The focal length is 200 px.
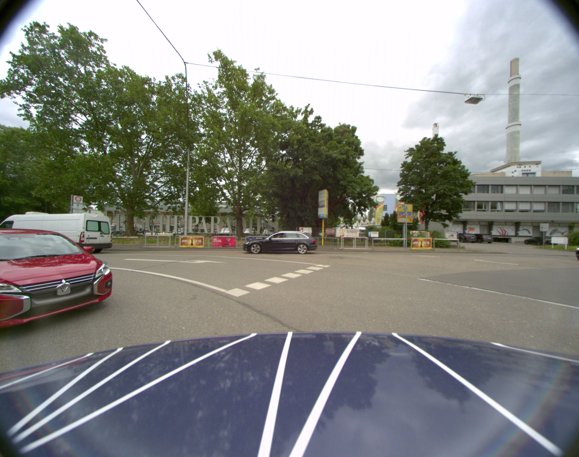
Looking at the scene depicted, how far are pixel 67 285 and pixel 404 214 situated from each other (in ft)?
69.9

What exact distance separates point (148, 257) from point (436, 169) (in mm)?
24210

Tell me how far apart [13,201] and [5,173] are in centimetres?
441

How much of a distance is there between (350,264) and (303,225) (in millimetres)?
11853

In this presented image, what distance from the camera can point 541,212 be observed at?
38.4 m

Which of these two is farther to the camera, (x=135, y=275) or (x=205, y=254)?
(x=205, y=254)

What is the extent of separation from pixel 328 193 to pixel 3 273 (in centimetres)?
1770

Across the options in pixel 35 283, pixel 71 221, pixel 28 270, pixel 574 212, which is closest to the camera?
pixel 35 283

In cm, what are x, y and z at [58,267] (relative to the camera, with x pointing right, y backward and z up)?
(-411, -360, -65)

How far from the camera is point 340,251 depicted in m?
15.6

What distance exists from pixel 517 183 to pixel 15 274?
59.2 meters

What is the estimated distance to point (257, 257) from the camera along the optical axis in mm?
11390

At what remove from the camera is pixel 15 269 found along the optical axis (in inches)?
130

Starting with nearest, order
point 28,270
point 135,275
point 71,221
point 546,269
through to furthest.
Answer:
point 28,270 < point 135,275 < point 546,269 < point 71,221

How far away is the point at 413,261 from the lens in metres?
10.6

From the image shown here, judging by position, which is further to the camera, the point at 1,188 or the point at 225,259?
the point at 1,188

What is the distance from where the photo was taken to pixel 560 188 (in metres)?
37.9

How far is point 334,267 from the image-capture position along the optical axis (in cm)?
849

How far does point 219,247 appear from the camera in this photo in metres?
16.3

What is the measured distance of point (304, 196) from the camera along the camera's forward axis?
20.7 m

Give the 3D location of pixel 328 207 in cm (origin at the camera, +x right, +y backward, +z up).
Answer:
(350, -1879, 216)

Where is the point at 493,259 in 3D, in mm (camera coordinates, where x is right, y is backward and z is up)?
(12461, -12511, -1758)
